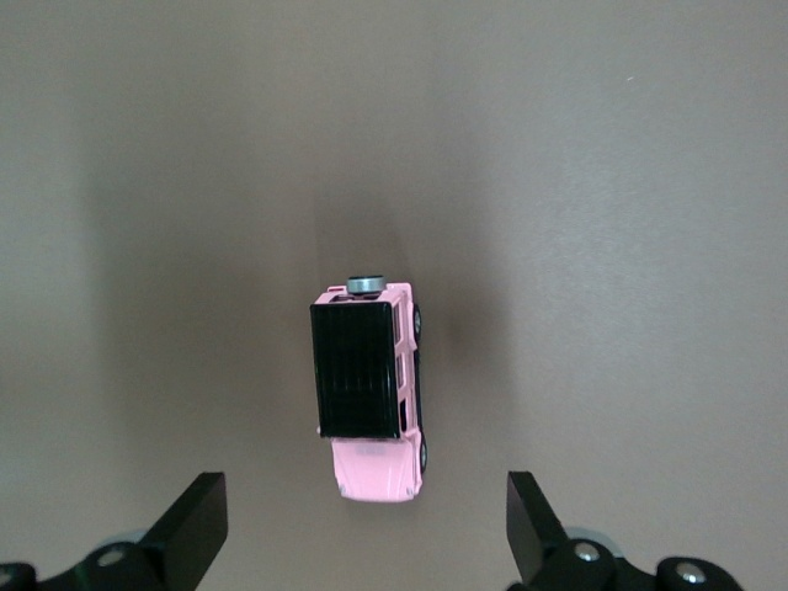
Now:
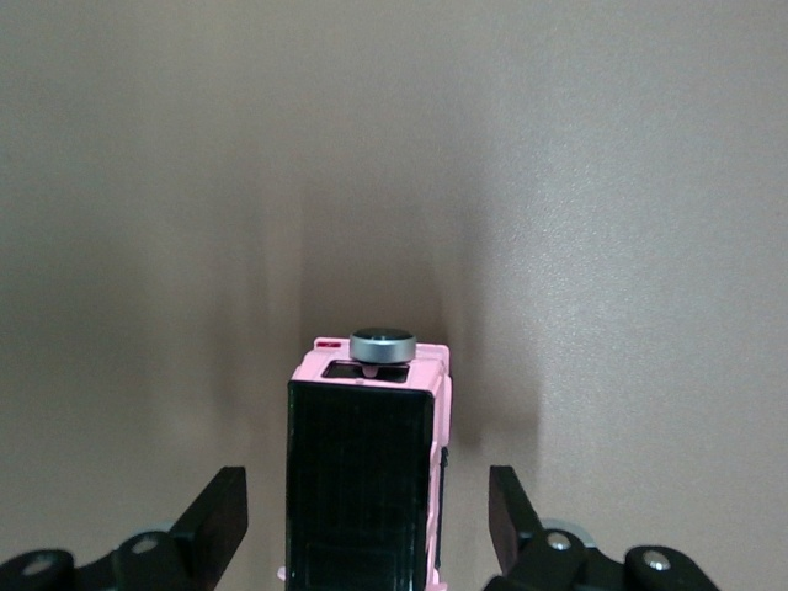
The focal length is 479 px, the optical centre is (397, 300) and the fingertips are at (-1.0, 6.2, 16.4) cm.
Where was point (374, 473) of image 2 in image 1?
[362, 351]
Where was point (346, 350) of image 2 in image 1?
[345, 289]
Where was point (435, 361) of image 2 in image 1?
[398, 291]
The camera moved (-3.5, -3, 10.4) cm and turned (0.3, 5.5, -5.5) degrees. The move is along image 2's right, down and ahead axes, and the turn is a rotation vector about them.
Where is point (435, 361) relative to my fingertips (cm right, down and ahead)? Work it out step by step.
Same point in image 1: (398, 291)
Lens distortion: small
Without the rotation = (398, 291) rotated by (-0.3, -5.5, 5.5) degrees = (353, 291)
Shift in x = 353 - 435 = -82 px
Pixels from centre = 353 - 397 = -44 px
Depth = (focal length × move right - pixels from centre × move ahead) / shift = (479 × (-3.5) - (-44) × 10.4) / (-82) = (-1676.5 - (-457.6)) / (-82) = -1218.9 / (-82) = 14.9 cm
Right of the camera = (x - centre x) × depth / focal length = (435 - 397) × 14.9 / 479 = 1.2 cm
Down from the camera = (y - centre y) × depth / focal length = (361 - 300) × 14.9 / 479 = 1.9 cm
Offset = (right, down, depth) - fingertips = (1.2, 1.9, 14.9) - (-1.0, 6.2, 16.4) = (2.2, -4.3, -1.5) cm
Between the fingers? no
